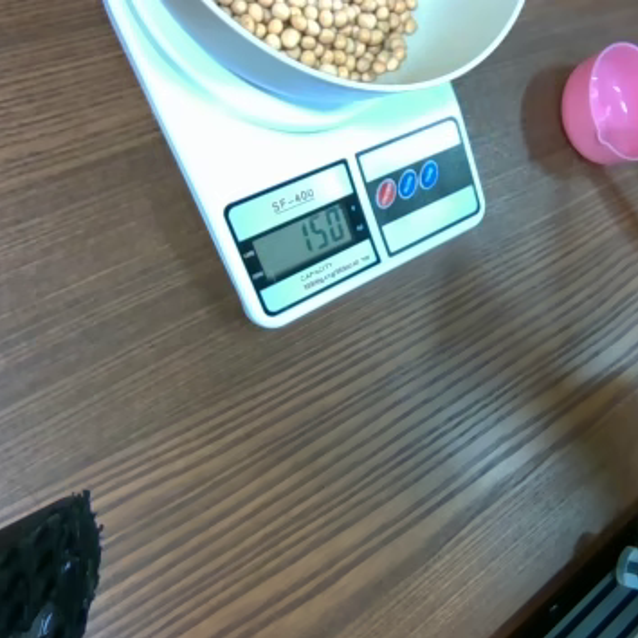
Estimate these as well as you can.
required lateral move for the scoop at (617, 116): right
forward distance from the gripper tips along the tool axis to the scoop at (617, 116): 34 centimetres
